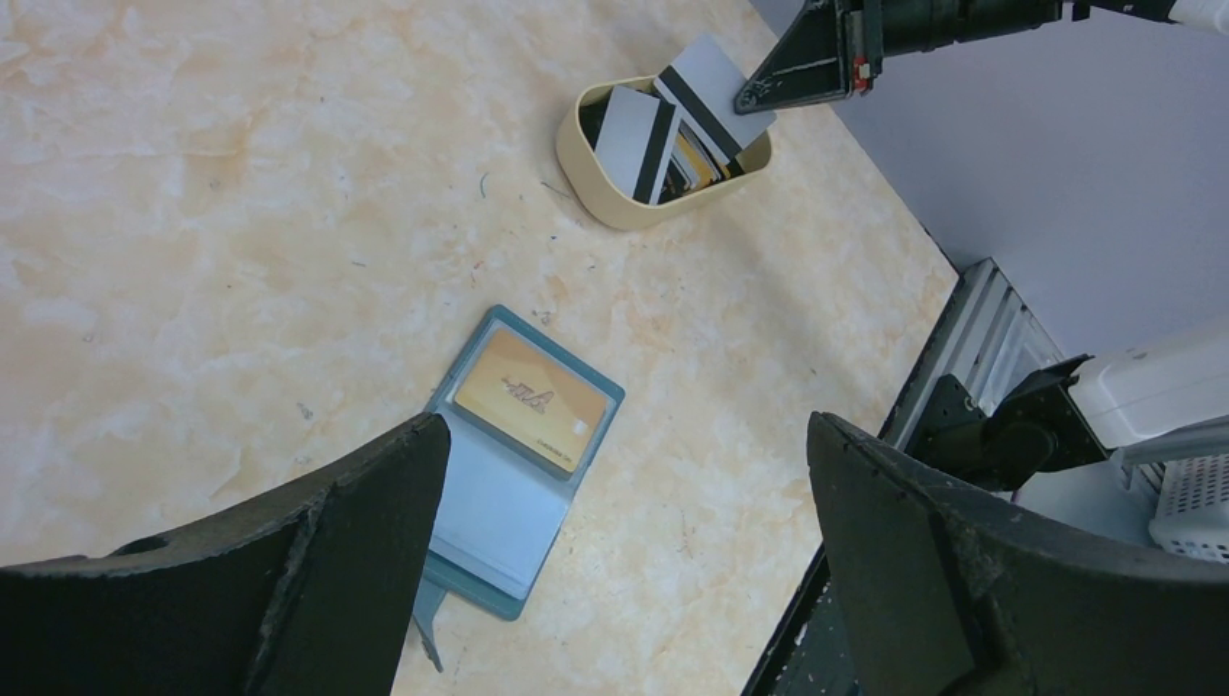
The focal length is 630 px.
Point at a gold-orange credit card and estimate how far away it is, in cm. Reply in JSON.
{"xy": [522, 392], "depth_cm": 38.1}
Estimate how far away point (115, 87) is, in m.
0.33
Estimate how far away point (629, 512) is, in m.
0.40
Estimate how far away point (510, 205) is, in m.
0.43
